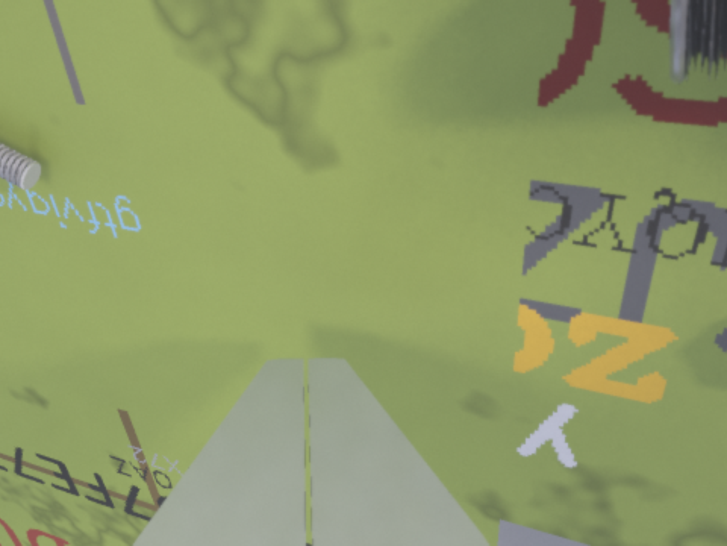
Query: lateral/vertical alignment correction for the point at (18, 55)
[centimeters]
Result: 4.9 cm to the left / 4.7 cm up.
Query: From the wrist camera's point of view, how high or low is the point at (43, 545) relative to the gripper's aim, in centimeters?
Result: 14.2 cm down.
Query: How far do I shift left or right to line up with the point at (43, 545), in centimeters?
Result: 9.6 cm to the left.
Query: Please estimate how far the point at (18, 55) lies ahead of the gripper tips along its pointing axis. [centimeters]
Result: 2.6 cm.
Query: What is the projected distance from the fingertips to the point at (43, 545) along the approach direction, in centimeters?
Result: 10.2 cm.
